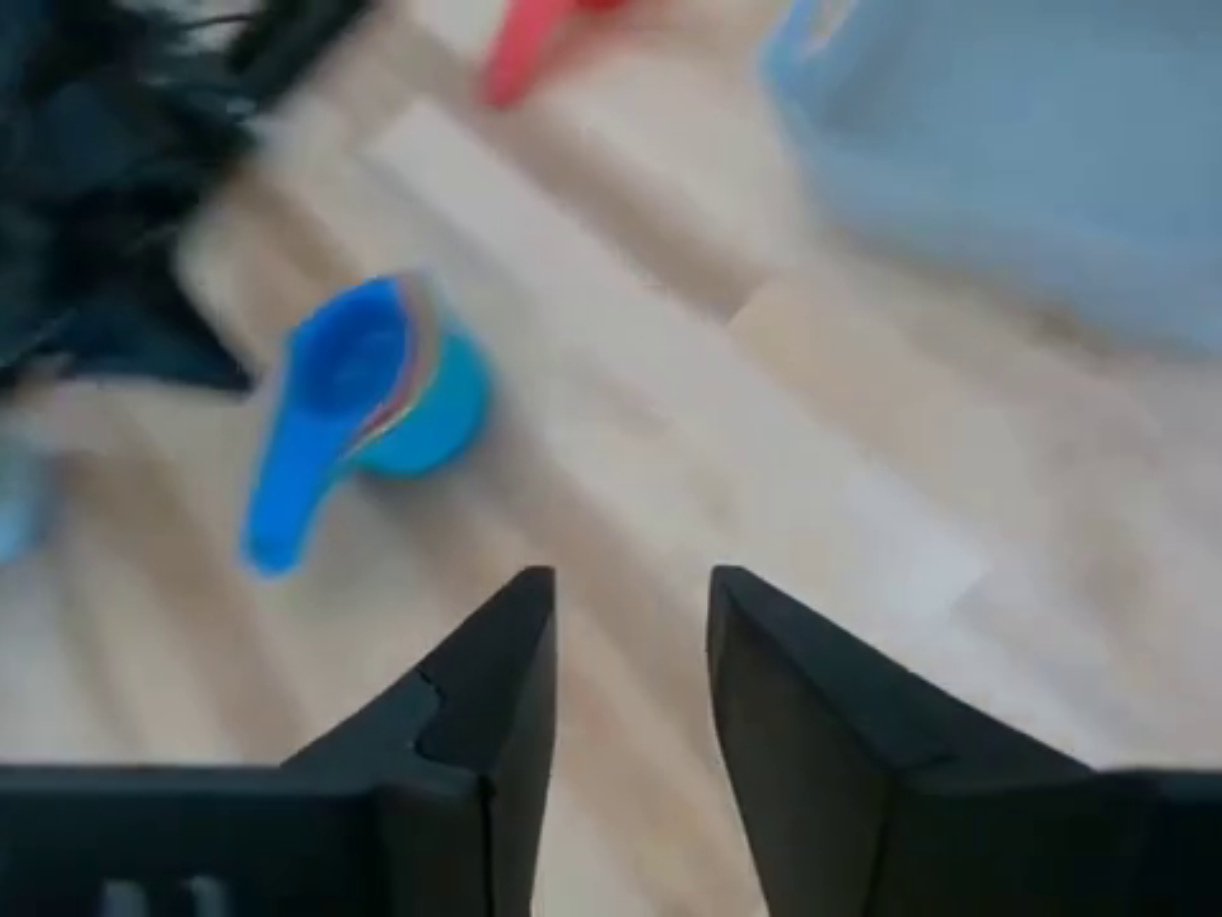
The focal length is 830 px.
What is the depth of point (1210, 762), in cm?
25.4
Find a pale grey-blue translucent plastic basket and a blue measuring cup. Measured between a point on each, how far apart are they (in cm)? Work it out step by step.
Pale grey-blue translucent plastic basket: pixel (1095, 149), depth ≈ 32.9 cm
Blue measuring cup: pixel (383, 403), depth ≈ 35.4 cm
Difference across the image ≈ 30.9 cm
Depth difference = 35.4 - 32.9 = 2.5 cm
Total distance = √(difference across the image² + depth difference²) = √(30.9² + 2.5²) = 31.0 cm
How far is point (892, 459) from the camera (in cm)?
32.4
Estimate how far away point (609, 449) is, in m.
0.38
